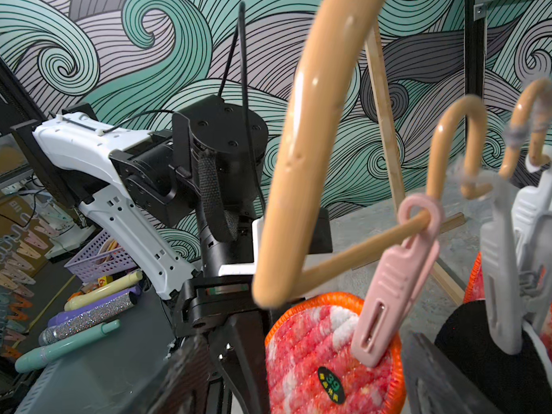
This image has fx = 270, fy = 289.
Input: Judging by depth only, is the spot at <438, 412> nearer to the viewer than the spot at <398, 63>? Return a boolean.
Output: true
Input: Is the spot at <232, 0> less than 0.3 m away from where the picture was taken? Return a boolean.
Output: false
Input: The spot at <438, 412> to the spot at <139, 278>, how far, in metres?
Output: 0.909 m
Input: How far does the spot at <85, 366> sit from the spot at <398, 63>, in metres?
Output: 1.038 m
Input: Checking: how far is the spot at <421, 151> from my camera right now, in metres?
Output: 0.753 m
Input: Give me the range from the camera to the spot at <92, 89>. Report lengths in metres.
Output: 0.675 m
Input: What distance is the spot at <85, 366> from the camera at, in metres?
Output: 0.688 m
